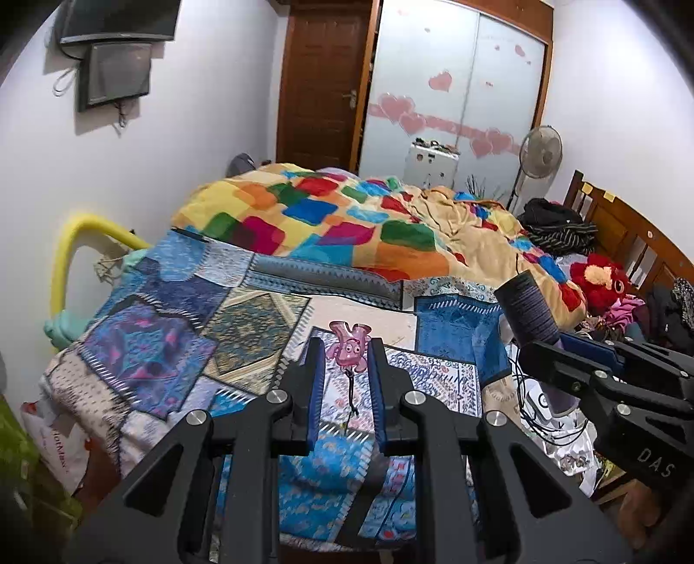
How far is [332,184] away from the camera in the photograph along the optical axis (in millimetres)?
1014

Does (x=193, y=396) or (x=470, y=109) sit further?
(x=470, y=109)

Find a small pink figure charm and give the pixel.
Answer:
(349, 347)

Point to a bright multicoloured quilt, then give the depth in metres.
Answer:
[347,216], 0.803 metres

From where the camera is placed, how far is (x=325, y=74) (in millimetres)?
2081

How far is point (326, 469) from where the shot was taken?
285 millimetres

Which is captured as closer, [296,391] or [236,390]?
[296,391]

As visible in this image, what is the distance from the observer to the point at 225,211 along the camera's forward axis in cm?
70.9

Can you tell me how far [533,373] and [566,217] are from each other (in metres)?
1.417

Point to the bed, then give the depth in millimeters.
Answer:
[182,329], 413 millimeters

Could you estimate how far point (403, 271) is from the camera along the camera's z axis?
0.605 meters

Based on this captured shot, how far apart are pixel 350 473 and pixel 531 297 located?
1.026 feet

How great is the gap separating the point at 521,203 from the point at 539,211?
0.812 metres

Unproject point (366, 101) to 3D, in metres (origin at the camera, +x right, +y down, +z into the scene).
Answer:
(0.148, -1.385, 1.735)

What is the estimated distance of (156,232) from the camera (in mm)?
1224

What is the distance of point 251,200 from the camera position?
756 mm

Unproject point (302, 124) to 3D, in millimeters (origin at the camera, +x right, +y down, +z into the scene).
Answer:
(-471, -1637, 2435)

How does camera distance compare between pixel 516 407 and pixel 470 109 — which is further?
pixel 470 109

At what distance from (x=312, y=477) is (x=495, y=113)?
2471mm

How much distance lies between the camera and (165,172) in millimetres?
1169
